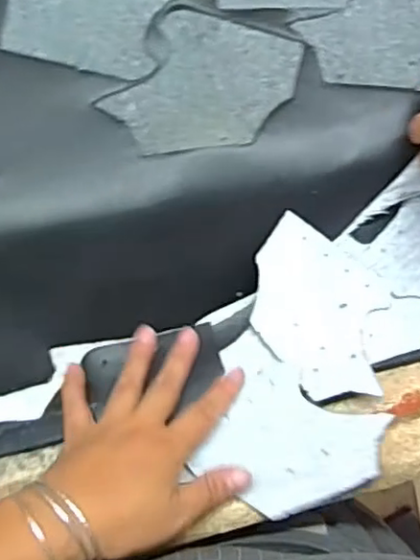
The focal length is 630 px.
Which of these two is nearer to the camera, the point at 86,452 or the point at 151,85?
the point at 86,452

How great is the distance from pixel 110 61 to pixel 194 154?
0.09 m

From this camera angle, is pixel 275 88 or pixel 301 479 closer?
pixel 301 479

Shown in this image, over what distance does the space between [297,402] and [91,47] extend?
28.3 centimetres

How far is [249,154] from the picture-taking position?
452mm

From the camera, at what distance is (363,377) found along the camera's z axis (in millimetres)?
437

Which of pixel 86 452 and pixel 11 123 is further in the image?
pixel 11 123

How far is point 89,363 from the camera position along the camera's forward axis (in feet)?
1.51

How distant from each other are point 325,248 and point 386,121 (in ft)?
0.33

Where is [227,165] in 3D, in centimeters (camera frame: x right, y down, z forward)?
(1.3, -7.9, 45.1)

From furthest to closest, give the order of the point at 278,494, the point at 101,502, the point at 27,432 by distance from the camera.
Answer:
the point at 27,432 → the point at 278,494 → the point at 101,502

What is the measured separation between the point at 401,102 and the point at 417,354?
7.22 inches

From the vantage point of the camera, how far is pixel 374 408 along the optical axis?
17.66 inches

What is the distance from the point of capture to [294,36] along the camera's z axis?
1.540 feet

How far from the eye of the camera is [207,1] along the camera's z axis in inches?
18.59

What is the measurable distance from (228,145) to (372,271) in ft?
0.46

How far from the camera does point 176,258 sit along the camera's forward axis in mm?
456

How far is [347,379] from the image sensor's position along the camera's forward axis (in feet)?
1.44

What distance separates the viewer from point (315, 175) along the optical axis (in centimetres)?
45.8

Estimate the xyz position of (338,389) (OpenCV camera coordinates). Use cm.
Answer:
(9.1, 7.7, 43.6)

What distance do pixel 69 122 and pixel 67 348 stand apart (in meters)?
0.16

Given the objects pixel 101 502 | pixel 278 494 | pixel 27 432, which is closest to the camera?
pixel 101 502

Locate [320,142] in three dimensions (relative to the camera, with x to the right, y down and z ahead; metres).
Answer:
(0.079, -0.096, 0.455)
